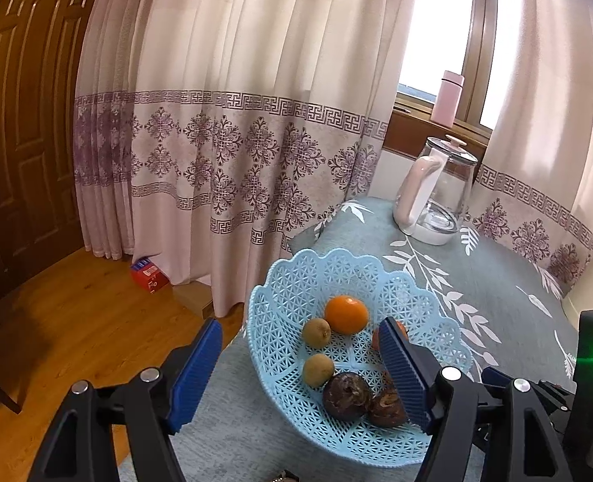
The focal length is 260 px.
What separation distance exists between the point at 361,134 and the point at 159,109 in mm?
787

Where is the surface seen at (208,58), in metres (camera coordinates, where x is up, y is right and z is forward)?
(0.611, -0.293, 0.691)

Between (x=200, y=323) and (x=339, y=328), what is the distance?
975 millimetres

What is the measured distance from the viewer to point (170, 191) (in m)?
0.992

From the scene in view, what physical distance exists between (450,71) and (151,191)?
1168mm

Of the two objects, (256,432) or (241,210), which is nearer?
(256,432)

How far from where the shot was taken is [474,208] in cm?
55.8

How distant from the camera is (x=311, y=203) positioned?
734 mm

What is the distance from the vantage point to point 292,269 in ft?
0.813

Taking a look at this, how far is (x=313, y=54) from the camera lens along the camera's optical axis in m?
0.561

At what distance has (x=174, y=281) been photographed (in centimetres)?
115.1

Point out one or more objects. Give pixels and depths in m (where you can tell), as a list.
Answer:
- pink flask (447, 97): 0.539 m
- panelled wooden door (14, 123)
- wooden windowsill (413, 119): 0.591 m

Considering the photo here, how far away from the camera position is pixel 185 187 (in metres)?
0.913

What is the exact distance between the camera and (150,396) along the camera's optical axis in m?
0.061

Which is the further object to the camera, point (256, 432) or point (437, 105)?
point (437, 105)

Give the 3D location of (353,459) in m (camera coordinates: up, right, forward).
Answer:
(-0.120, 0.032, 0.106)

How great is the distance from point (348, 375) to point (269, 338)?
2.77 inches

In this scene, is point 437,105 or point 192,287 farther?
point 192,287
